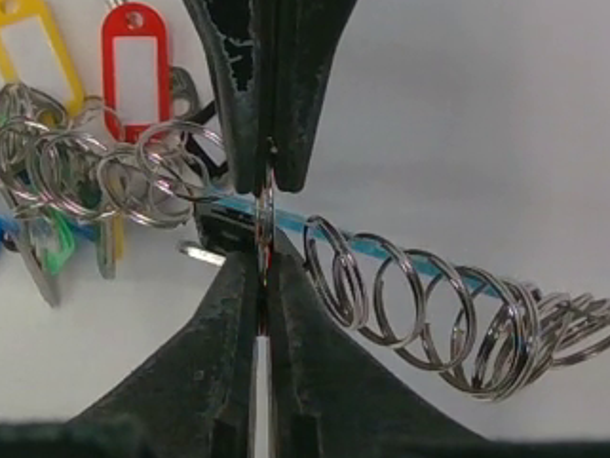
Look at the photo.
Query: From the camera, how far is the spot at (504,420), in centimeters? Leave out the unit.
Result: 33.1
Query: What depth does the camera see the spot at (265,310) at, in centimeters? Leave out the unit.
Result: 11.9
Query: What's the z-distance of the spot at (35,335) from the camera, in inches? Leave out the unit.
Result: 10.0
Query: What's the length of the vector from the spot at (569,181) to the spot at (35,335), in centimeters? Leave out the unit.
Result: 23.1
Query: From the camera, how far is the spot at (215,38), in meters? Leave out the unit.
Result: 0.121
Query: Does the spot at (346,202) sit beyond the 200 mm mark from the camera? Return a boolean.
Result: true
